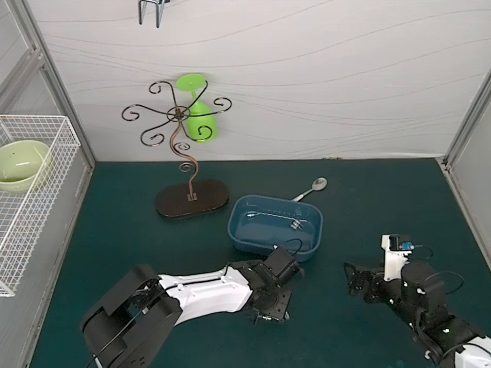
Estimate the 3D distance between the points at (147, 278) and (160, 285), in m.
0.021
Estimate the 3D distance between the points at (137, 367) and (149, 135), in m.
0.510
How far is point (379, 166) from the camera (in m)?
1.233
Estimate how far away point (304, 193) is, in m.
1.148
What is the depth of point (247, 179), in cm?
117.5
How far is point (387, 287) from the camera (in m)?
0.741
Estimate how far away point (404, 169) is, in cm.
122.6
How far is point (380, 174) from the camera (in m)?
1.216
